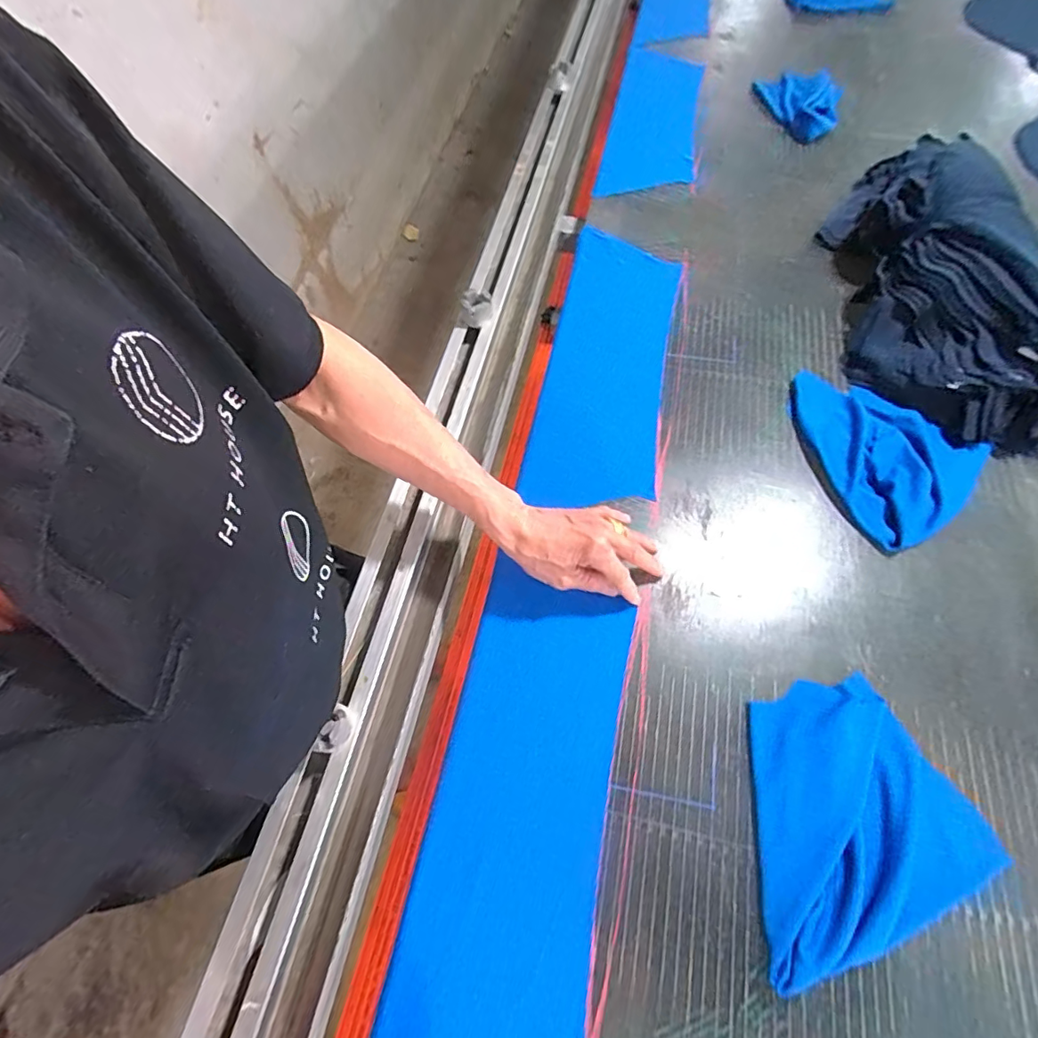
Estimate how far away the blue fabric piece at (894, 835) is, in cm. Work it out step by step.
Opposite edges: (799, 681), (799, 994)
Actual size ≈ 25.3 cm
Apparent size = 994 - 681 = 313 px
Focal length ≈ 510 px
Depth = focal length · actual size / apparent size = 510 · 25.3 / 313 = 41.2 cm
